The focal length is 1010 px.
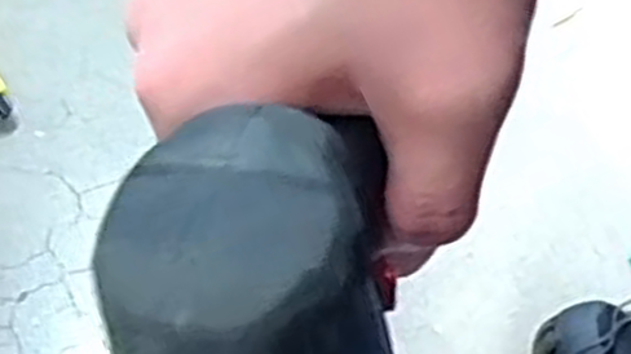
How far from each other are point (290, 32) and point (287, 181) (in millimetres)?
37

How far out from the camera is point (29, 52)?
67.7cm

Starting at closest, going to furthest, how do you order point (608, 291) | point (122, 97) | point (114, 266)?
point (114, 266), point (608, 291), point (122, 97)

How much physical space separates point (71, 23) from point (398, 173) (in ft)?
1.730

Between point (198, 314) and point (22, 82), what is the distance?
53.5 cm

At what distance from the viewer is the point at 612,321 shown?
1.568ft

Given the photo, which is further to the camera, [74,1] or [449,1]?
[74,1]

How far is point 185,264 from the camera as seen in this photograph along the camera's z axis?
0.163 meters

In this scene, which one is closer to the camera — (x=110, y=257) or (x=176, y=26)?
(x=110, y=257)

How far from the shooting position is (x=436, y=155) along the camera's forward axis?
0.210 metres

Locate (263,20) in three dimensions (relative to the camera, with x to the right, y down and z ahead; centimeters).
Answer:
(-1.0, -3.0, 19.5)

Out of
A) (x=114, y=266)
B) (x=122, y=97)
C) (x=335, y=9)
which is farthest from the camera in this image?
(x=122, y=97)

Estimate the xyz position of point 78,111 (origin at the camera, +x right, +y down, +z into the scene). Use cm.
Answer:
(-15.4, -4.2, 64.5)

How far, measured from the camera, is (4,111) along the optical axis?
63.7 cm

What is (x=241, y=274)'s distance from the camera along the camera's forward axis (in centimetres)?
16.2

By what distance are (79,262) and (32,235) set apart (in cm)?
3.5

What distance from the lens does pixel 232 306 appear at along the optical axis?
0.521 feet

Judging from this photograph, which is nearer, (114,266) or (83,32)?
(114,266)

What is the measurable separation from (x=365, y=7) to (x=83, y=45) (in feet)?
1.719

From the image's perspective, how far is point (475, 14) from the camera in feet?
0.645

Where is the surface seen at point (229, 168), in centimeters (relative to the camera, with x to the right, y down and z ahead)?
(-1.5, -0.1, 17.3)

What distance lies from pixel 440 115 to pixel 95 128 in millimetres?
464

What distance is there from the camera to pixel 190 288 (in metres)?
0.161
